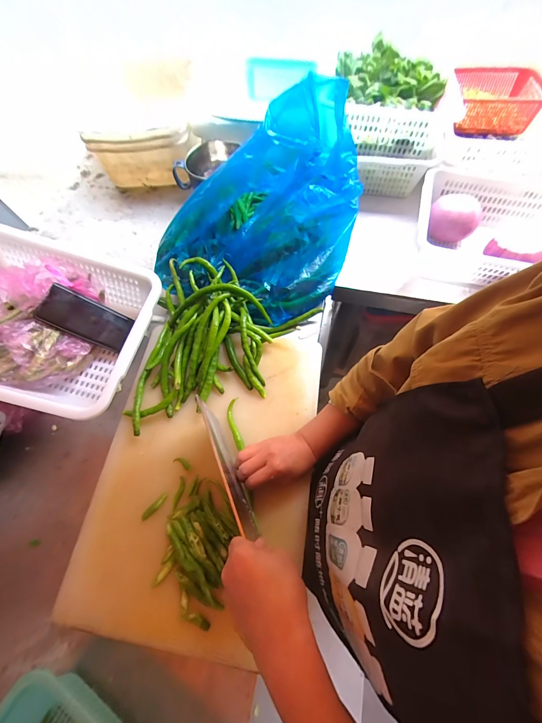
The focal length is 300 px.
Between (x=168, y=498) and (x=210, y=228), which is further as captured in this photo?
(x=210, y=228)

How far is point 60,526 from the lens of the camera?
48.9cm

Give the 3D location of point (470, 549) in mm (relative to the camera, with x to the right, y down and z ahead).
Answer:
(114, 107, 170)

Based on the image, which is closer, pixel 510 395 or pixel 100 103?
pixel 510 395

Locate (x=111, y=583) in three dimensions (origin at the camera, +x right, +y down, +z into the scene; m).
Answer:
(-0.227, 0.315, 0.425)

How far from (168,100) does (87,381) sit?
41.60 inches

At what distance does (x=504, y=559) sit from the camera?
15.4 centimetres

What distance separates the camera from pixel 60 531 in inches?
19.14

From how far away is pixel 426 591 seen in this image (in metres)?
0.185

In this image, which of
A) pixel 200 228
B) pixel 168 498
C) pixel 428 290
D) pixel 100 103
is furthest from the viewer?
pixel 100 103

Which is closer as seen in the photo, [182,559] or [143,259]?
[182,559]

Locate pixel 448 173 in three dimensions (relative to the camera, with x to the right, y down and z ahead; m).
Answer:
(0.395, -0.417, 0.665)

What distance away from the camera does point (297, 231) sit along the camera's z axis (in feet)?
2.098

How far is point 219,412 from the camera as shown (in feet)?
1.724

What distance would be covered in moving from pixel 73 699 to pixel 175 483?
0.810 ft

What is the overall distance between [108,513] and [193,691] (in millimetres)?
268

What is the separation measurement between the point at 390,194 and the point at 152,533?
0.898m

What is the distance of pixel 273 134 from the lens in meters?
0.503

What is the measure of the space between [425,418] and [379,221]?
2.111ft

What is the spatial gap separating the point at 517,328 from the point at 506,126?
2.713 ft

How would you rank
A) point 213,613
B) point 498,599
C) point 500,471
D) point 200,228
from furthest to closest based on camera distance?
point 200,228
point 213,613
point 500,471
point 498,599

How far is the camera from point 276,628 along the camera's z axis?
9.50 inches

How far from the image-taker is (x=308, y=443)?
452 mm
